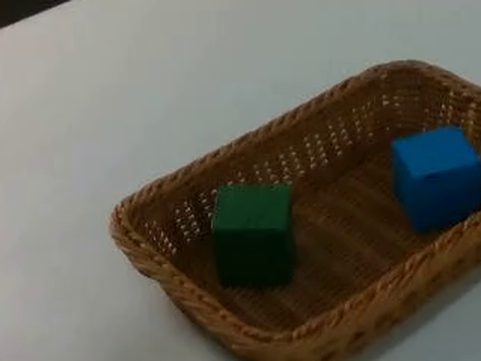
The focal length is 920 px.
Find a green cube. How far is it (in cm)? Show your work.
Pixel: (252, 213)
Edge pixels: (254, 185), (254, 286)
Apparent span = 286 − 185 = 101 px
Actual span ≈ 6.8 cm
Distance from the camera = focal length × actual span ÷ apparent span = 920 × 6.8 ÷ 101 = 61.9 cm
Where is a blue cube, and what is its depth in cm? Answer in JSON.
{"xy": [439, 174], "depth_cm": 62.7}
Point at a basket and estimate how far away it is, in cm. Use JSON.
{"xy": [365, 272], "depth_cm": 63.0}
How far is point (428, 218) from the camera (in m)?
0.65
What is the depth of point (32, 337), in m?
0.61
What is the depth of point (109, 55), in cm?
89.8
